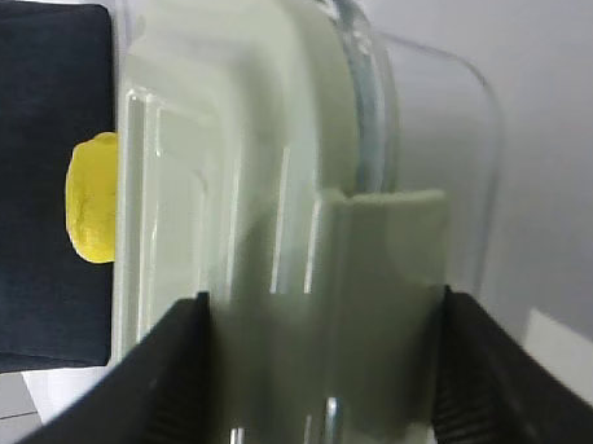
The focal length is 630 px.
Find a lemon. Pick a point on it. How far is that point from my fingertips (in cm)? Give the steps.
Where the fingertips would meet: at (319, 330), depth ≈ 12.1 cm
Lemon: at (93, 166), depth ≈ 32.0 cm
Forward = object depth - fingertip depth = 32.0 - 12.1 = 19.9 cm
Right of the fingertips ≈ -11.5 cm
Down from the fingertips ≈ -4.1 cm
Straight-line distance = sqrt(forward^2 + right^2 + down^2) = sqrt(19.9^2 + (-11.5)^2 + (-4.1)^2) = 23.3 cm
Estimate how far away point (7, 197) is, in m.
0.353
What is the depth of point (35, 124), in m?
0.366
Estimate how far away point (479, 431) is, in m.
0.086
